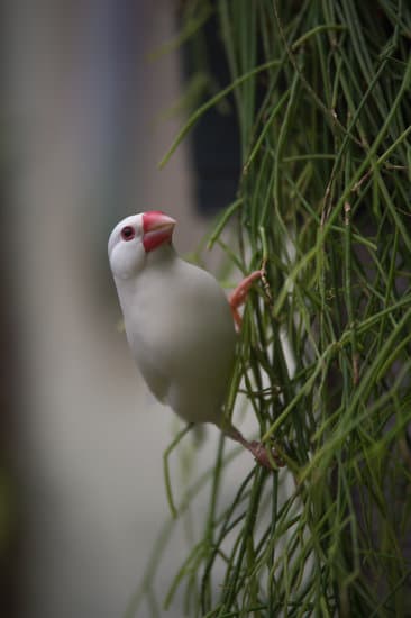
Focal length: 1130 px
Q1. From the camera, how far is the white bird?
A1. 16.1 inches

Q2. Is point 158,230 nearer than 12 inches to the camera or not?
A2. no

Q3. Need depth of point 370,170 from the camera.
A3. 15.6 inches

